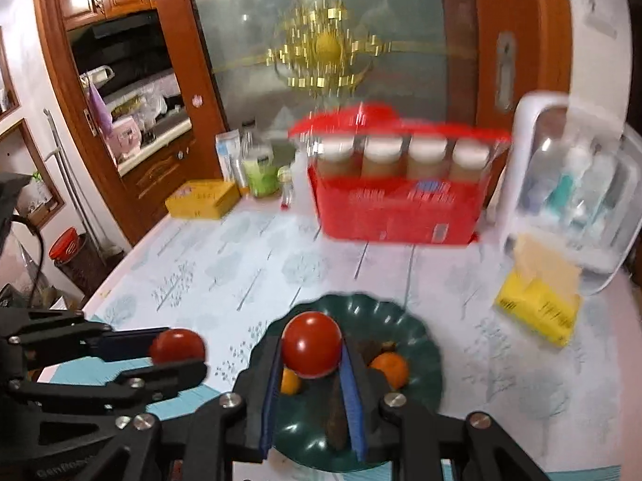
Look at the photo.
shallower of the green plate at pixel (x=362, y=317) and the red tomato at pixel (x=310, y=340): The red tomato.
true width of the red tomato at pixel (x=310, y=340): 24 mm.
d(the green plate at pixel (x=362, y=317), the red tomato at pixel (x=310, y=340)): 285 mm.
